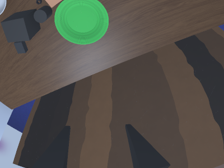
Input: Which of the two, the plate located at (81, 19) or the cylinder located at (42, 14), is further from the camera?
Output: plate
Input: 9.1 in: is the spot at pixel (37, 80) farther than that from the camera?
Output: yes
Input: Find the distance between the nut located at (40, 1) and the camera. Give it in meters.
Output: 0.302
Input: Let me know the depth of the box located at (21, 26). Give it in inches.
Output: 11.0
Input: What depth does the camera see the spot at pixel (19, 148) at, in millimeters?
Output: 731
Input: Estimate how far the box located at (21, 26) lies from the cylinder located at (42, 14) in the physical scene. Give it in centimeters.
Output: 7.2
